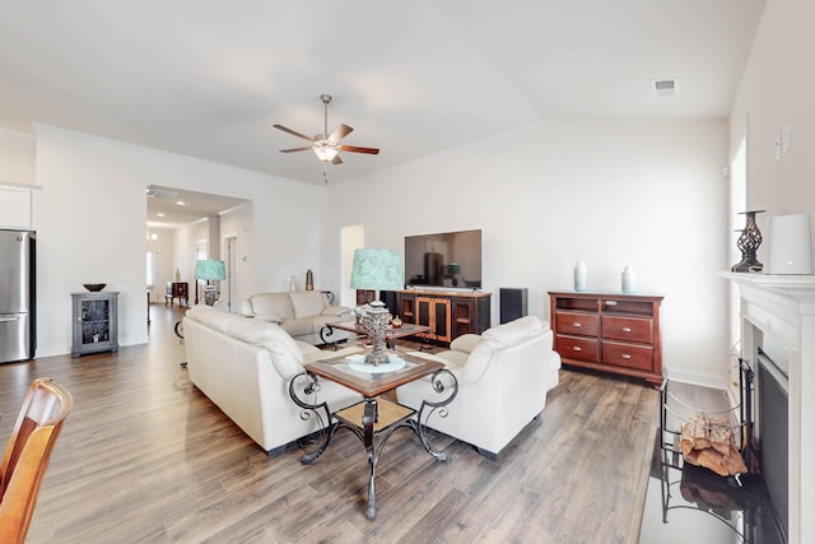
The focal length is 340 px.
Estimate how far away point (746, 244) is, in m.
1.885
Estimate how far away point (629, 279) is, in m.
3.777
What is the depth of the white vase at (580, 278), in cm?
409.0
